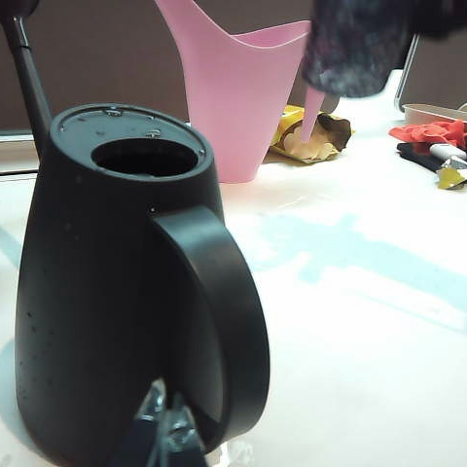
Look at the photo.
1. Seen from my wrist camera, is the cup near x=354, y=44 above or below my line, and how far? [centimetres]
up 4.4
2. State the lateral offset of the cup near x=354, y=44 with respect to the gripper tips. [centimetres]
right 11.3
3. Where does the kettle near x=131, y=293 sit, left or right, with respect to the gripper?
left
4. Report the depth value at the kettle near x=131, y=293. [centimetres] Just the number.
19.4
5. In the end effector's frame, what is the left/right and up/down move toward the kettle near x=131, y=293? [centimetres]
left 2.5, down 3.7
